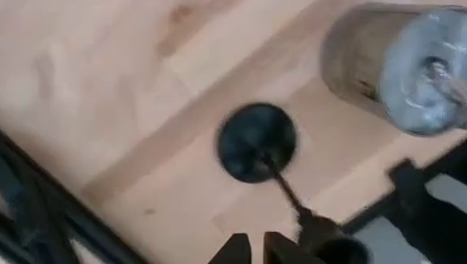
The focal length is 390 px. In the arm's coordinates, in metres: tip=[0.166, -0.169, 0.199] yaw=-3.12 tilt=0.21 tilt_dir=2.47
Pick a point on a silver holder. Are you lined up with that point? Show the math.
Silver holder: at (415, 56)
Going straight down, the gripper lands at: (186, 77)
Offset right in the picture ≈ 0.122 m
Offset up in the picture ≈ 0.027 m
Picture right, in the arm's axes = (cos(yaw), sin(yaw)) = (cos(-3.12), sin(-3.12)) = (-1.000, -0.022)
Picture up, in the arm's axes = (-sin(yaw), cos(yaw)) = (0.022, -1.000)
Move = offset right · picture right + offset up · picture up = 0.122 · (-1.000, -0.022) + 0.027 · (0.022, -1.000) = (-0.121, -0.030) m
New position = tip + move = (0.166, -0.169) + (-0.121, -0.030) = (0.045, -0.199) m
Distance to move = √((-0.121)² + (-0.030)²) = 0.125 m
Lined up (within 0.02 m)? 0.125 ≥ 0.02, so no
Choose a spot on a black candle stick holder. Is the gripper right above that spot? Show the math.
Black candle stick holder: at (259, 146)
Going straight down, the gripper lands at: (186, 77)
Offset right in the picture ≈ 0.058 m
Offset up in the picture ≈ -0.058 m
Picture right, in the arm's axes = (cos(yaw), sin(yaw)) = (cos(-3.12), sin(-3.12)) = (-1.000, -0.022)
Picture up, in the arm's axes = (-sin(yaw), cos(yaw)) = (0.022, -1.000)
Move = offset right · picture right + offset up · picture up = 0.058 · (-1.000, -0.022) + (-0.058) · (0.022, -1.000) = (-0.059, 0.057) m
New position = tip + move = (0.166, -0.169) + (-0.059, 0.057) = (0.107, -0.112) m
Distance to move = √((-0.059)² + 0.057²) = 0.082 m
Lined up (within 0.02 m)? 0.082 ≥ 0.02, so no
